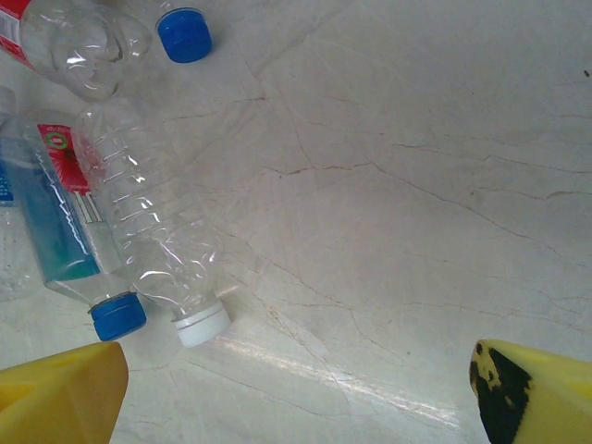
After a horizontal flip of the picture, which one should I tell a viewer is the rightmost, the blue-capped bottle @ <79, 263> or the white cap @ <206, 324>? the blue-capped bottle
Seen from behind a backlit sign showing this photo, does the blue cap @ <183, 31> appear to the left or right of the blue-capped bottle @ <79, 263>? left
Working up from the photo's lower edge, would the blue-capped bottle @ <79, 263> be met sooner than the blue cap @ <183, 31>? yes
Would the centre of the photo get closer to the blue cap @ <183, 31> if the blue cap @ <183, 31> were nudged slightly leftward? no
